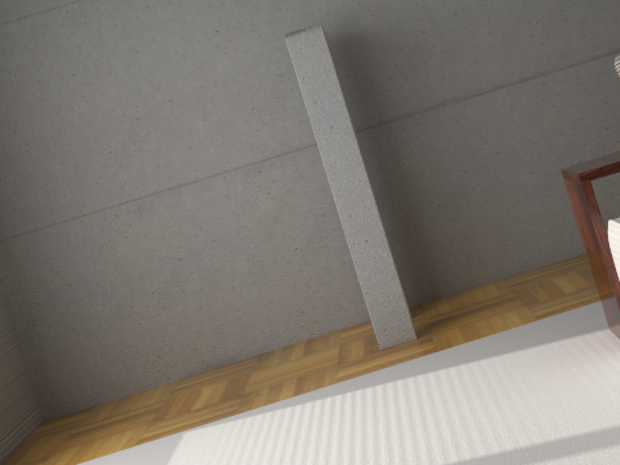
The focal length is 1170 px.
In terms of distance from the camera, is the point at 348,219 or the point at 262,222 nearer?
the point at 348,219

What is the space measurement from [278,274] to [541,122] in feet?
5.91

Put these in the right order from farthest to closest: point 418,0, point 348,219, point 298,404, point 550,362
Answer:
point 418,0 > point 348,219 > point 298,404 > point 550,362

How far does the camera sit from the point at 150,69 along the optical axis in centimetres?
696

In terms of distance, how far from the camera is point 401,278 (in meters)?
7.02

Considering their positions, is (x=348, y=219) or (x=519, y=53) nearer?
(x=348, y=219)

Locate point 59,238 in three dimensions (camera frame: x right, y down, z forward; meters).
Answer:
(-1.47, 0.03, 7.08)

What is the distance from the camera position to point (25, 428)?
686cm

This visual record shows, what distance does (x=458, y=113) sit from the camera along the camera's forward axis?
690 cm

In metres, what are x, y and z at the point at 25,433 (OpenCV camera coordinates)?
(-1.57, 1.10, 6.84)

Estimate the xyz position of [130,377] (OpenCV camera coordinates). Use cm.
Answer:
(-105, 84, 715)

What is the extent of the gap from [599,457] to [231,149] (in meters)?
3.85

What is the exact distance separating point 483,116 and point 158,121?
1.93 m

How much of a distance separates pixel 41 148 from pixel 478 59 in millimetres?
2635

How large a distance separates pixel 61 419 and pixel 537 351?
10.5 feet

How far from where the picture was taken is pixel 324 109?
5987mm

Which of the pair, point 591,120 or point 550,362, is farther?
point 591,120

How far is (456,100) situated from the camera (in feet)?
22.6

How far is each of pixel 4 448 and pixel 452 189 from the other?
2.84 metres

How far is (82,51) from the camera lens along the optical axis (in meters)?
6.96

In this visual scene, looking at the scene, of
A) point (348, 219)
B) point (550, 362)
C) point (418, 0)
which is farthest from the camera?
point (418, 0)

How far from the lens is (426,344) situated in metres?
5.88

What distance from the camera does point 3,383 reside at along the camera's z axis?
670cm
